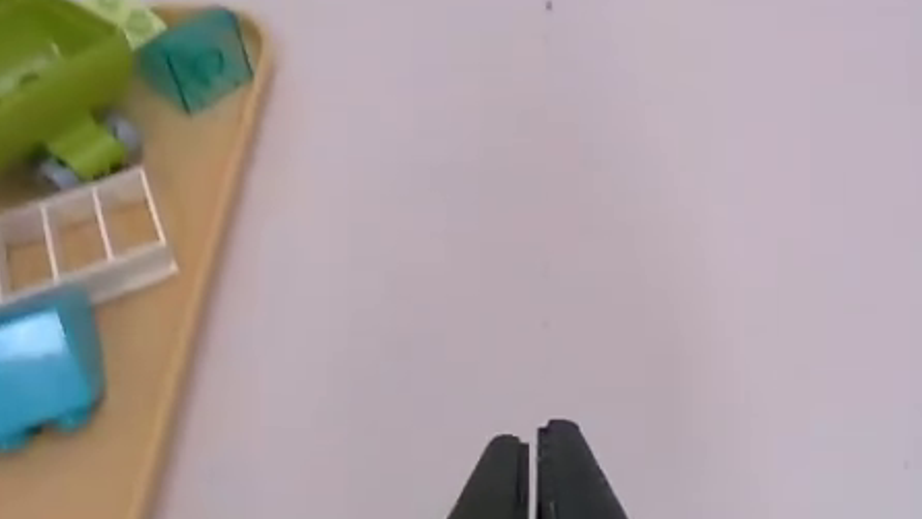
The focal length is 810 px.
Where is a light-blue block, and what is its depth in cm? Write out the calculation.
Location: (23, 373)
Opposite edges: (4, 312), (47, 426)
Size in the image = sqrt((47 - 4)^2 + (426 - 312)^2) = 122 px
Real size ≈ 3.4 cm
Distance from the camera = focal length * real size / size in the image = 810 * 3.4 / 122 = 22.6 cm
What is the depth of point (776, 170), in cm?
29.6
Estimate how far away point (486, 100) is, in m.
0.322
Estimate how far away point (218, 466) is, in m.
0.223
